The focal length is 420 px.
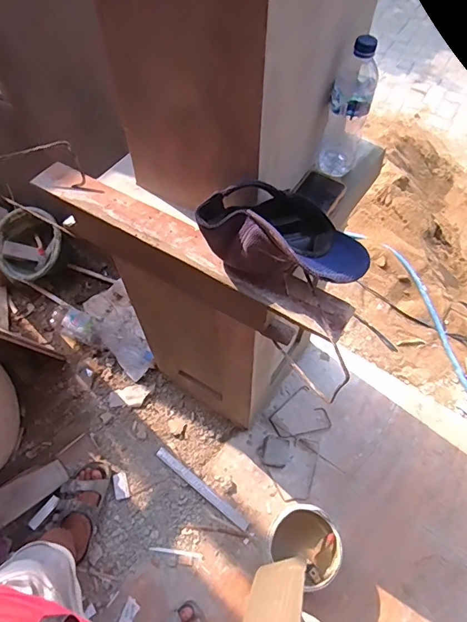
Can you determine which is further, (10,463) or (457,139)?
(457,139)

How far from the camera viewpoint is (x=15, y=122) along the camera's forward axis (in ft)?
3.721

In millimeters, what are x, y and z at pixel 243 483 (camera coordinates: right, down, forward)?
(28, 501, 1219)

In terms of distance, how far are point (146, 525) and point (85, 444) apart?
0.914 ft

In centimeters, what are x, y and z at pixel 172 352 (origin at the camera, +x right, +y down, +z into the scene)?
(-17.1, 11.8, 118.2)

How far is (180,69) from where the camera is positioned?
54.1 cm

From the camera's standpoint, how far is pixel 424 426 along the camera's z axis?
132.0cm

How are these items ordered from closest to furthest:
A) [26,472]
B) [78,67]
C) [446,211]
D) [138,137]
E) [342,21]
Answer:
[342,21], [138,137], [78,67], [26,472], [446,211]

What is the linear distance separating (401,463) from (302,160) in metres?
0.967

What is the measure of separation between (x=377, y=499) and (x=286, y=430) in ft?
1.038

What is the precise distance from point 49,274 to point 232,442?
84.1cm

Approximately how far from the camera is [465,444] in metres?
1.287

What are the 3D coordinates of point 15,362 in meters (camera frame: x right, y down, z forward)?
(-0.673, 0.159, 1.298)

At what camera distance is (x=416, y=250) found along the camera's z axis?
1601 millimetres

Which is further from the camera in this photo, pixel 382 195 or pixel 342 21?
pixel 382 195

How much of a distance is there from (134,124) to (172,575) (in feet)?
3.542

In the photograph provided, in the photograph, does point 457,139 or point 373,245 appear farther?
point 457,139

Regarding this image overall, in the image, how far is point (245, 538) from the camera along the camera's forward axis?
3.761 ft

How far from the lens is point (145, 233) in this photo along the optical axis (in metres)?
0.693

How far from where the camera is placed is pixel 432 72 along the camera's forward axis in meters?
2.396

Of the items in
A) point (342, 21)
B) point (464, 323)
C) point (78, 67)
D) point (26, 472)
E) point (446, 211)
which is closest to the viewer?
point (342, 21)

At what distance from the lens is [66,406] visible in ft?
4.123

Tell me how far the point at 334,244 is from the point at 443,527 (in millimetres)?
1001
